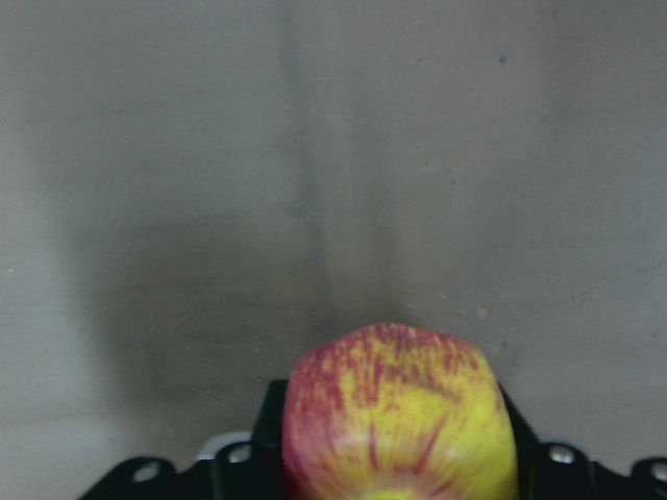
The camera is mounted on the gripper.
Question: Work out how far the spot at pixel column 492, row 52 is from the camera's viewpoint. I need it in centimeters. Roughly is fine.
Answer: approximately 15 centimeters

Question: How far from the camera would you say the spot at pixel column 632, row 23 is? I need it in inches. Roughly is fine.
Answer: approximately 6 inches

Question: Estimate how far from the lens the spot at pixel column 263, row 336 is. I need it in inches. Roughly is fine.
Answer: approximately 7 inches

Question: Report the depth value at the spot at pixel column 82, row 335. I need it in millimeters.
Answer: approximately 170 millimeters

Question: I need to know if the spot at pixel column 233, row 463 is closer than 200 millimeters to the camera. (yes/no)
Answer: yes

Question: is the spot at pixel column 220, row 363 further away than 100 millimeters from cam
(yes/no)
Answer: yes

